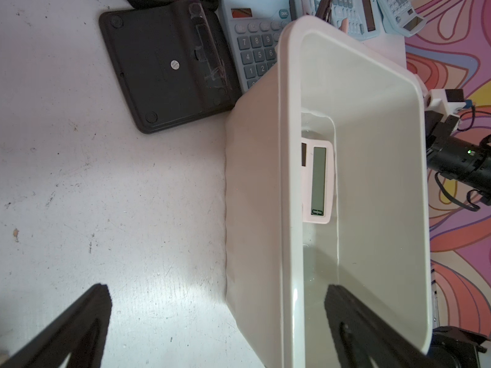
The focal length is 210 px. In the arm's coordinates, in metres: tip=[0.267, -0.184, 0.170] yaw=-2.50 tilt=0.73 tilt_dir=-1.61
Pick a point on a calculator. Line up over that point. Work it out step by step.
Calculator: pixel (255, 21)
Where the gripper would land: (160, 239)
Gap right in the picture ≈ 0.113 m
Gap up in the picture ≈ 0.267 m
Picture right, in the arm's axes = (cos(yaw), sin(yaw)) = (cos(-2.50), sin(-2.50)) = (-0.801, -0.598)
Picture up, in the arm's axes = (-sin(yaw), cos(yaw)) = (0.598, -0.801)
Move = gap right × picture right + gap up × picture up = 0.113 × (-0.801, -0.598) + 0.267 × (0.598, -0.801) = (0.069, -0.281) m
Target = tip + move = (0.267, -0.184) + (0.069, -0.281) = (0.336, -0.465) m
Length of the move = √(0.069² + (-0.281)²) = 0.289 m
Lined up before moving (within 0.02 m)? 0.289 ≥ 0.02, so no
